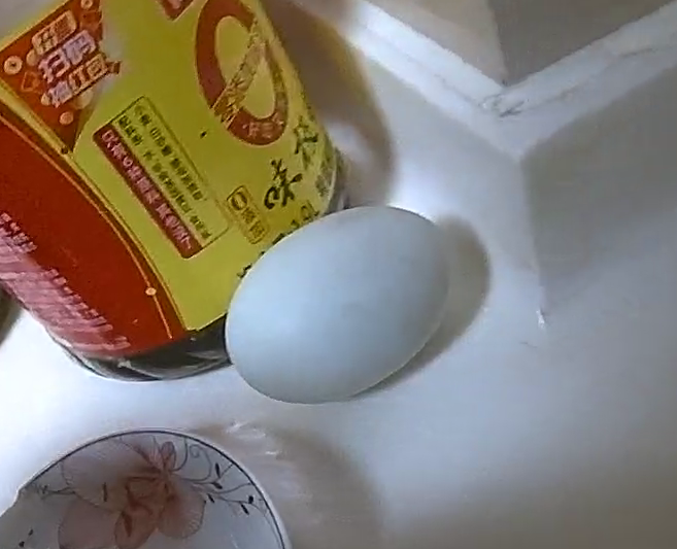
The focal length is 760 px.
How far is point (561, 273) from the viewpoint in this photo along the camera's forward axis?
0.195m

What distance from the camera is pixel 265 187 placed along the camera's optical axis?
20.0 cm

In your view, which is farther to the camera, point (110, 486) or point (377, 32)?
point (377, 32)

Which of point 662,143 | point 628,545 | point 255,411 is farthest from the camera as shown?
point 255,411

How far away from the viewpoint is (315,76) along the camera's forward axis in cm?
26.7

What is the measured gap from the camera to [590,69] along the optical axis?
173 millimetres

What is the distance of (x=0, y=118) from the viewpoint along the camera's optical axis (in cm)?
15.4

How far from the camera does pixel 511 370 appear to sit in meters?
0.194

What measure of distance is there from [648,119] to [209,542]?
0.143m

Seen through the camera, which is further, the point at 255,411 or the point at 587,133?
the point at 255,411

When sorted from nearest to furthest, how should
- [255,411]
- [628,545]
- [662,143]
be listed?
[628,545] < [662,143] < [255,411]

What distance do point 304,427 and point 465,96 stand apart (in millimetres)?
96

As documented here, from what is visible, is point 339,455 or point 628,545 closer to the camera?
point 628,545

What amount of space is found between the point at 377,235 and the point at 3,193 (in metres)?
0.089

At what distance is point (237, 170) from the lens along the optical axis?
7.54 inches

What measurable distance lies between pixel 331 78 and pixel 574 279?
4.26 inches

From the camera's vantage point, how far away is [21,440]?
24.3 cm

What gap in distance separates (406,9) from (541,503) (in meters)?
0.130

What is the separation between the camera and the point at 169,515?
0.165m

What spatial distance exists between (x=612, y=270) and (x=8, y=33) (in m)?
0.158

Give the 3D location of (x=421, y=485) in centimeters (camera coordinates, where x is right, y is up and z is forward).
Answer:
(2.1, -5.1, 18.2)

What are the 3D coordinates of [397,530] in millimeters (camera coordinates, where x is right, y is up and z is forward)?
(14, -60, 176)

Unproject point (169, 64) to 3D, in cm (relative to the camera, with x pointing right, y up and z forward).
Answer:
(-3.7, 4.8, 16.8)
